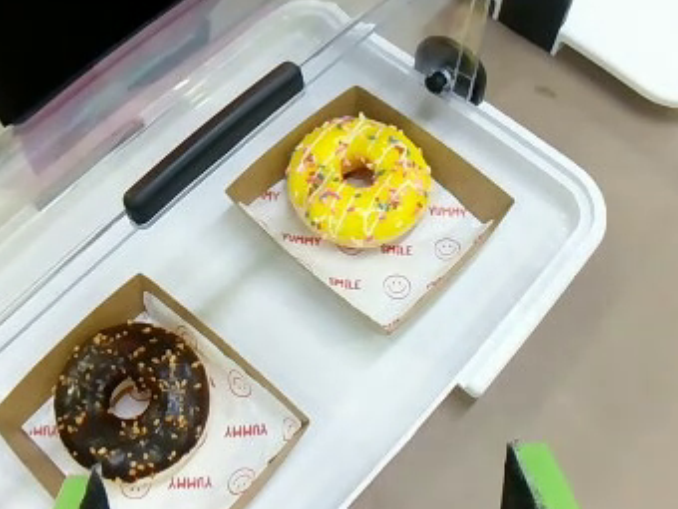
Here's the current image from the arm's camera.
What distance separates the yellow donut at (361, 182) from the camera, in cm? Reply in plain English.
Around 47.5 centimetres.

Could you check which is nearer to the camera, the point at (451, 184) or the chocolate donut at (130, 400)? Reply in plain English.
The chocolate donut at (130, 400) is nearer.

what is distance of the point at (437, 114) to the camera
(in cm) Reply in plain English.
51.6 centimetres, roughly.

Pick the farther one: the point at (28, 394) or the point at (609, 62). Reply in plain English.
That would be the point at (609, 62).

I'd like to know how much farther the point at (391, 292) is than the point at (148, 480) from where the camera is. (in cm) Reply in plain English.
6.1 centimetres more distance.

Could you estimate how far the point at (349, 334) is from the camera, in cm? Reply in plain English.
Looks like 44.8 centimetres.

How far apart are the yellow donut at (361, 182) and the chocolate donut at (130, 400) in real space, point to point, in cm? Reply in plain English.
Around 20.3 centimetres.

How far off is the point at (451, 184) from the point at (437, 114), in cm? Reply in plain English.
6.0 centimetres

